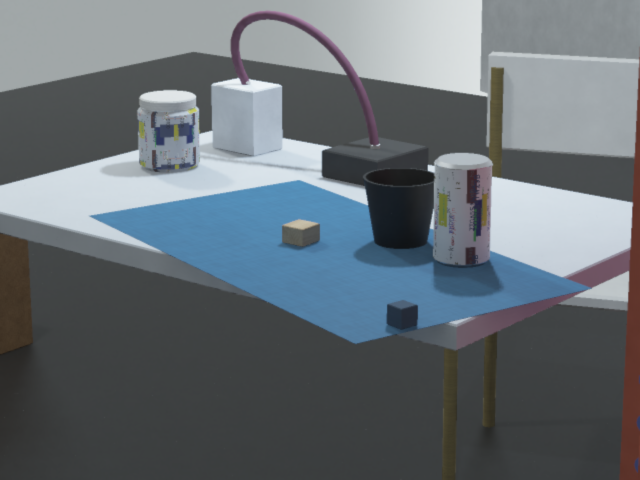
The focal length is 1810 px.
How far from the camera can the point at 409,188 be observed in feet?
6.98

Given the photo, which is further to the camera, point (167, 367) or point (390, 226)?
point (167, 367)

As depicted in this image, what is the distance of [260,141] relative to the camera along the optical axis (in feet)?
8.58

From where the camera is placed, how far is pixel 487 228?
82.09 inches

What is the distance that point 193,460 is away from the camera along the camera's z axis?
12.823ft

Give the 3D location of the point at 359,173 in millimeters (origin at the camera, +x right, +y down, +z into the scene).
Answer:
(53, -90, 2447)

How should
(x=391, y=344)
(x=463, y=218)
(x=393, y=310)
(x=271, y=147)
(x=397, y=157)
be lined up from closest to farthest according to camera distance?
1. (x=393, y=310)
2. (x=463, y=218)
3. (x=397, y=157)
4. (x=271, y=147)
5. (x=391, y=344)

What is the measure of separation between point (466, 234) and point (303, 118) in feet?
16.84

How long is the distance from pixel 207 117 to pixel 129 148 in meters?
0.59

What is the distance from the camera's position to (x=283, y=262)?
211.0 cm

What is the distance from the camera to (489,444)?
398.8cm

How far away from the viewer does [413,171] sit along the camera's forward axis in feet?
7.24

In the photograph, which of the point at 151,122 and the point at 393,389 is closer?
the point at 151,122

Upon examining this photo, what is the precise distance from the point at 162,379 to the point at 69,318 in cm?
54.2

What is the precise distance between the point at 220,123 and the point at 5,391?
6.073ft

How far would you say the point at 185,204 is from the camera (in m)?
2.36

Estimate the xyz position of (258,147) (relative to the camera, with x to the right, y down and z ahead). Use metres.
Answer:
(-0.089, -0.133, 2.613)
